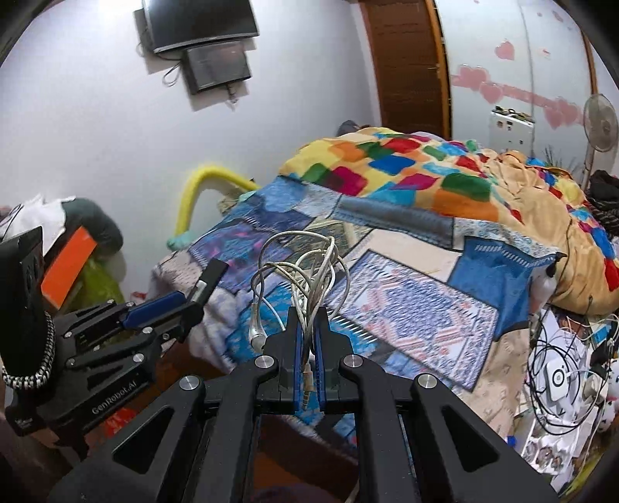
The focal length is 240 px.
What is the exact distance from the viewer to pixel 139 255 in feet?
3.499

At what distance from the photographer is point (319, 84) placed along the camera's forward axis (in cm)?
167.8

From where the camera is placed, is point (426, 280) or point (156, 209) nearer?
point (426, 280)

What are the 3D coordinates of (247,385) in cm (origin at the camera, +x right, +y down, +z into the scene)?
(-1.8, 4.2, 6.8)

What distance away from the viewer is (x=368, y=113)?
7.940ft

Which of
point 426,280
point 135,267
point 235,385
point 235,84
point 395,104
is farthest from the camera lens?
point 395,104

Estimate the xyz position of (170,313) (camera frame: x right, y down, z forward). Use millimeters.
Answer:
(-91, 39, 145)

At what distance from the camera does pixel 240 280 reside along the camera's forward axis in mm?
537

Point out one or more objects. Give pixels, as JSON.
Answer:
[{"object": "earphones", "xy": [298, 263]}]

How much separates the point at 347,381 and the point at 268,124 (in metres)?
1.707

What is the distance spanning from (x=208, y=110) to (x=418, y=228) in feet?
4.101

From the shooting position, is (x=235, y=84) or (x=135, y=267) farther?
(x=235, y=84)

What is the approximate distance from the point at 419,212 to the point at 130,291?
4.530ft

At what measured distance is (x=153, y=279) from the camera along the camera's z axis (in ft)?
2.143

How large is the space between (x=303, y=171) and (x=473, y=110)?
1708 mm

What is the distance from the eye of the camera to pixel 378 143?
93.5cm

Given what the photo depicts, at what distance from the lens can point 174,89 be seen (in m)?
0.897

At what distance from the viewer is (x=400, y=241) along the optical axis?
0.519m
